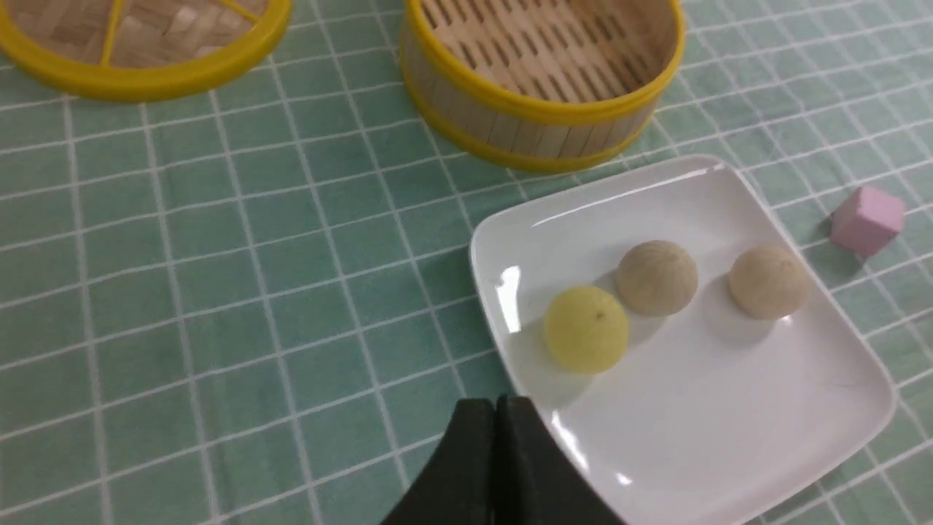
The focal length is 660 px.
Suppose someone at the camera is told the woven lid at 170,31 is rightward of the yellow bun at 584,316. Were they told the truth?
No.
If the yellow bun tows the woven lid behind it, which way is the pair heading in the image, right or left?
Right.
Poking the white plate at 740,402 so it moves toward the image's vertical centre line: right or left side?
Right.
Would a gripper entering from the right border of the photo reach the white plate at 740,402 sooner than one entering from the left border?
Yes.
